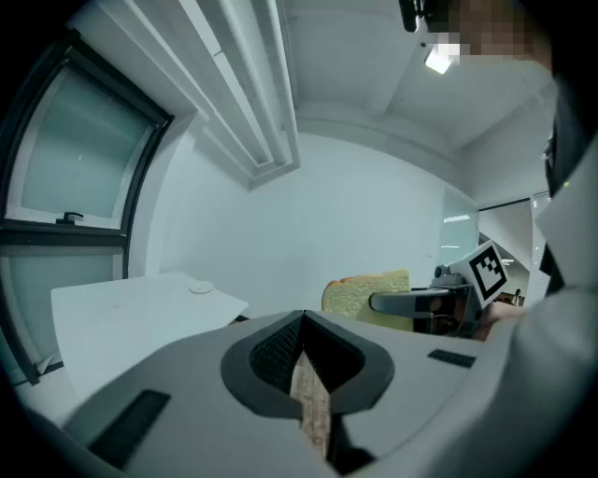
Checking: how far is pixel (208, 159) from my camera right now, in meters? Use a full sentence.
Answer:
From where the picture was taken, pixel (208, 159) is about 0.866 m away.
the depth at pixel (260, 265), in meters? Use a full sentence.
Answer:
From the lens, pixel (260, 265) is about 1.418 m away.
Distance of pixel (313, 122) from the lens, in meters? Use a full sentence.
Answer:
The distance between the lens and pixel (313, 122) is 1.602 m.
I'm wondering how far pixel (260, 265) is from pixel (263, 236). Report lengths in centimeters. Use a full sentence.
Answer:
The 3D distance between pixel (263, 236) and pixel (260, 265) comes to 30.5 cm.
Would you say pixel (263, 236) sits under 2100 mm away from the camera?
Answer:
yes
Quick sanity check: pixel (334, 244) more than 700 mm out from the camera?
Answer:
yes
